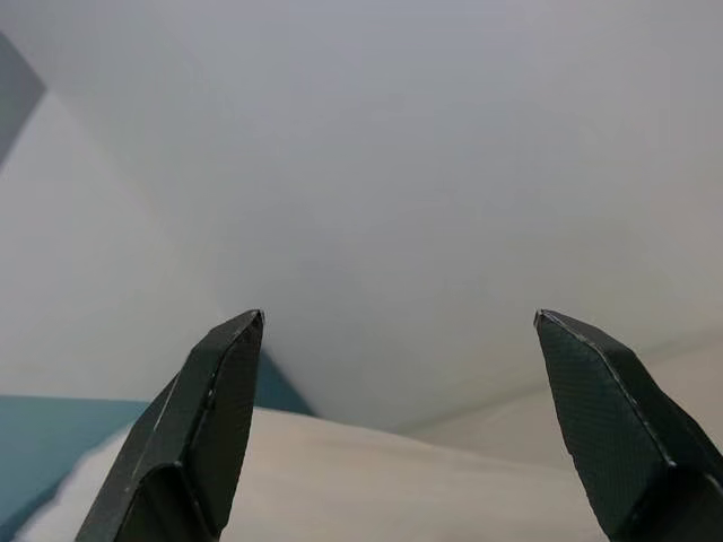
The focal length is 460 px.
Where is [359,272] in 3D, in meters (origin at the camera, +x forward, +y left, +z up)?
(0.895, 0.004, -0.015)

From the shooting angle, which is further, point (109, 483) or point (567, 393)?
point (567, 393)

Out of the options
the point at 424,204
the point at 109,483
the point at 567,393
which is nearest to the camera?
the point at 109,483

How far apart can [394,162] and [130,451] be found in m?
0.767

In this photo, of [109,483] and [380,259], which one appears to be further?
[380,259]

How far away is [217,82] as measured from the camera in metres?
0.836

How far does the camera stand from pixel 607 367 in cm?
8.1

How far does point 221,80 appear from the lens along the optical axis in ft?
2.731

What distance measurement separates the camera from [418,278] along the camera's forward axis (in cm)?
85.6

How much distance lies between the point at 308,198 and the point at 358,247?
13.4 cm

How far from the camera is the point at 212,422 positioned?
0.074 meters

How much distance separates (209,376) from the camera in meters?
0.078

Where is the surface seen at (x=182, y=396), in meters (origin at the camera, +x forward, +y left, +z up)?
(0.077, 0.030, -0.022)

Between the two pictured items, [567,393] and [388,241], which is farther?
[388,241]

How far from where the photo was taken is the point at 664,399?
74mm

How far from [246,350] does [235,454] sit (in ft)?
0.064

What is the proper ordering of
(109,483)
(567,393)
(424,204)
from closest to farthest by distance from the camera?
(109,483) < (567,393) < (424,204)

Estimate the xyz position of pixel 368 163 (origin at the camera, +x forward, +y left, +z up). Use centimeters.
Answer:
(81.7, -1.3, 18.1)

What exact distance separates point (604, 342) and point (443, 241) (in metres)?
0.740

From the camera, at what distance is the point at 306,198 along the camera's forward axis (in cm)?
87.7

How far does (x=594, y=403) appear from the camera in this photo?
0.274ft

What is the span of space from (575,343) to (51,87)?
1180mm
